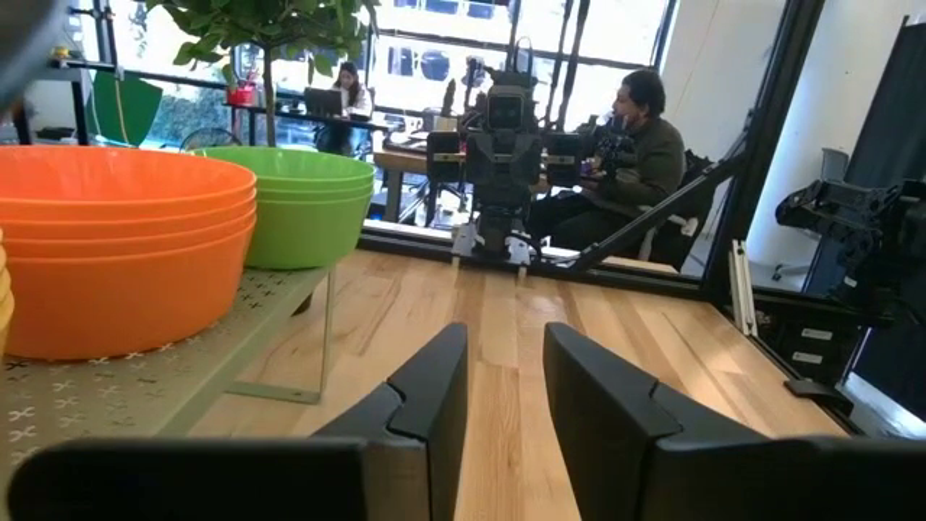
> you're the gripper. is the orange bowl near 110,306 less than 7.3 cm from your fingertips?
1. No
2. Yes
1.
